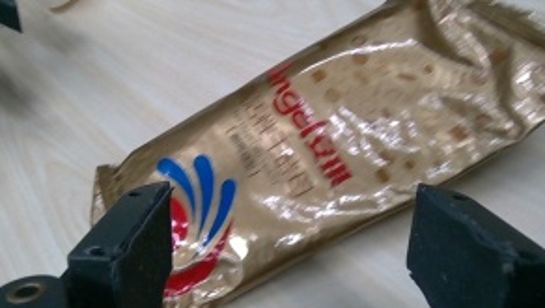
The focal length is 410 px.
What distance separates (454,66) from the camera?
155 millimetres

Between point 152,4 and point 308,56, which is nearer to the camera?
point 308,56

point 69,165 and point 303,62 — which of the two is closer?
point 303,62

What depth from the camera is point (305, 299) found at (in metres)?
0.149

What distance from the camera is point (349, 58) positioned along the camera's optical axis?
168mm

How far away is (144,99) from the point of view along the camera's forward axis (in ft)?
0.806

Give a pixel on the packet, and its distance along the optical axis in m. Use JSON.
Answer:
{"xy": [342, 152], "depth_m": 0.155}

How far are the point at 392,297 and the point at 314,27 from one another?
154 mm

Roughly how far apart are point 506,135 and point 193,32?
0.648 feet

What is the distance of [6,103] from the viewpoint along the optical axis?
297 millimetres

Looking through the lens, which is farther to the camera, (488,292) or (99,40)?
(99,40)

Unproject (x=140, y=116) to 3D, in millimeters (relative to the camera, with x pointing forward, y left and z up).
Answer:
(237, 78, 22)

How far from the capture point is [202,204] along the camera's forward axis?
158mm

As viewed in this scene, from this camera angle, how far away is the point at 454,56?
0.156 metres

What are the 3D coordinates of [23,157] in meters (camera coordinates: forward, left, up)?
(0.252, 0.161, -0.002)

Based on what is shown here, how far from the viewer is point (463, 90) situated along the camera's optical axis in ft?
0.494

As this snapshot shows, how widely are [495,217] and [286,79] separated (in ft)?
0.352

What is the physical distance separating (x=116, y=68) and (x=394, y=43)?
0.191m
